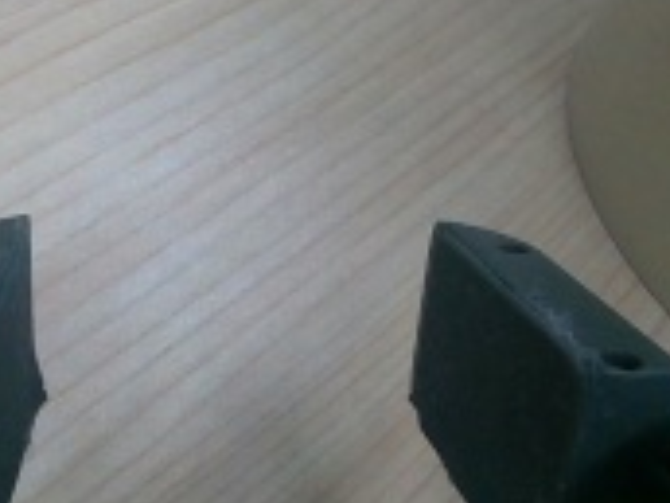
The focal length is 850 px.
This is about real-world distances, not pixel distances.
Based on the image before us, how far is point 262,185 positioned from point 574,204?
0.058 metres

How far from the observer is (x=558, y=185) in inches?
6.71

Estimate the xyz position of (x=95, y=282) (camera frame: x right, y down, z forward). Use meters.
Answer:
(-0.039, 0.005, 0.133)

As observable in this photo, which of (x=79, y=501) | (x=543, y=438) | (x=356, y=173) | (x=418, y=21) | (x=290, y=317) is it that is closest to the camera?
(x=543, y=438)

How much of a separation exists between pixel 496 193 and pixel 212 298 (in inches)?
2.33

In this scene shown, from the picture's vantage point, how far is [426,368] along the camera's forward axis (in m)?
0.105

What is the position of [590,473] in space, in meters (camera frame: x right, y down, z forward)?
(0.021, 0.019, 0.079)

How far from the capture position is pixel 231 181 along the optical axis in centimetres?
15.1

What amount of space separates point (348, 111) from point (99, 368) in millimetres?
73

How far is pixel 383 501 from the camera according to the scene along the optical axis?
4.98 inches

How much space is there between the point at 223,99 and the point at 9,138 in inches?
1.63

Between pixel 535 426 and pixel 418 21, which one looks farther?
pixel 418 21

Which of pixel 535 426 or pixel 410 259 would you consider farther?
pixel 410 259

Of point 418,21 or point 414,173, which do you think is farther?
point 418,21

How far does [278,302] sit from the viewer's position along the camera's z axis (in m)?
0.140

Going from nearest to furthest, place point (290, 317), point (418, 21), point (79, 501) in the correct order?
point (79, 501) → point (290, 317) → point (418, 21)

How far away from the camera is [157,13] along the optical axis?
0.169 m

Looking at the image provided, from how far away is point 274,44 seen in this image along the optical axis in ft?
0.567

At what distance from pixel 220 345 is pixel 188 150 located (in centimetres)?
3.9

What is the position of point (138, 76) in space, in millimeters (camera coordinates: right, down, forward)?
(-38, -34, 159)

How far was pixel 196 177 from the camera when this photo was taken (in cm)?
14.9

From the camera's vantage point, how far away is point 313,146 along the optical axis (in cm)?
16.1

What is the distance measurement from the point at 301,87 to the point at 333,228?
0.033 meters
